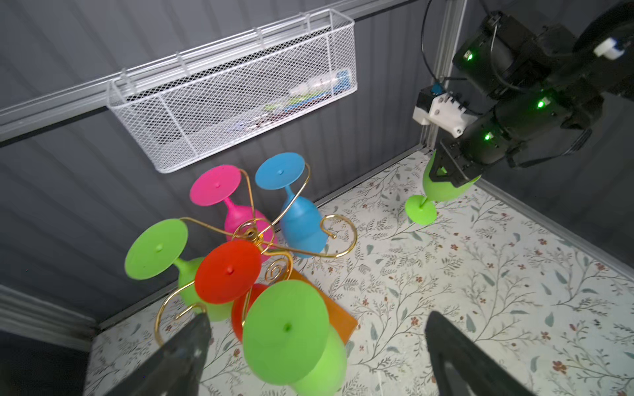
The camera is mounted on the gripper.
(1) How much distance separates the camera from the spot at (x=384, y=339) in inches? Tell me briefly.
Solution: 18.1 inches.
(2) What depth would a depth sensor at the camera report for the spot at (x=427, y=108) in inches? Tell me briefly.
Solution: Approximately 13.5 inches.
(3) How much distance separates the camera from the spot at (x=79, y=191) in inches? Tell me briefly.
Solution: 16.9 inches from the camera.
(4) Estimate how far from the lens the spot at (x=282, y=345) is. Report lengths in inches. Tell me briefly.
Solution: 7.2 inches, roughly.
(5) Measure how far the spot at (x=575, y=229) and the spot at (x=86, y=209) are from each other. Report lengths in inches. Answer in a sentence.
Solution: I get 44.6 inches.
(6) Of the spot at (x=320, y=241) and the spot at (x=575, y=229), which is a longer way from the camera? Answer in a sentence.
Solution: I think the spot at (x=575, y=229).
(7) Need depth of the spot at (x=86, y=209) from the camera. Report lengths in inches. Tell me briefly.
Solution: Around 17.7 inches.
